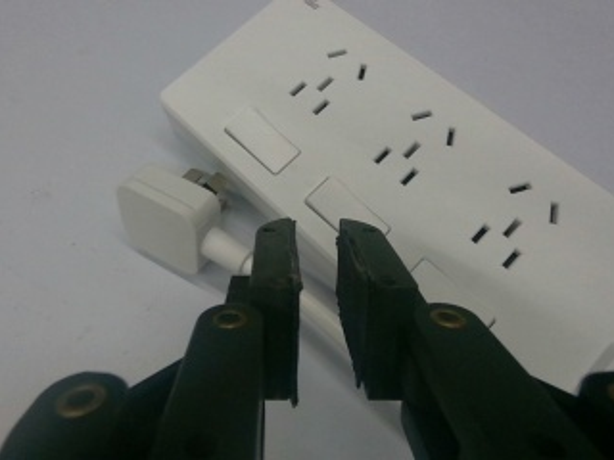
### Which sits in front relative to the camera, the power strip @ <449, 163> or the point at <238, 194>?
That would be the power strip @ <449, 163>.

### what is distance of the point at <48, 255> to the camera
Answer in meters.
0.173 meters, roughly.

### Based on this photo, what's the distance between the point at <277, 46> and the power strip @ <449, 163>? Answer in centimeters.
Roughly 8.6 centimeters.

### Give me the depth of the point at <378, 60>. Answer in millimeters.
Estimated at 172 millimeters.

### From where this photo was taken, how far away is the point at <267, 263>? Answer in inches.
Its depth is about 3.4 inches.

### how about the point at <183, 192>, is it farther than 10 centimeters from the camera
yes

